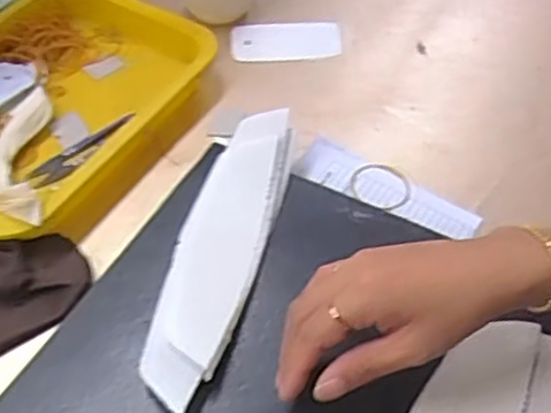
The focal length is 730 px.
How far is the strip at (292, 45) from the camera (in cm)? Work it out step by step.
Edge pixels: (230, 43), (342, 41)
Actual size ≈ 10.7 cm
Size in the image = √((342 - 230)² + (43 - 41)²) = 112 px
Distance = focal length · actual size / size in the image = 730 · 10.7 / 112 = 69.7 cm
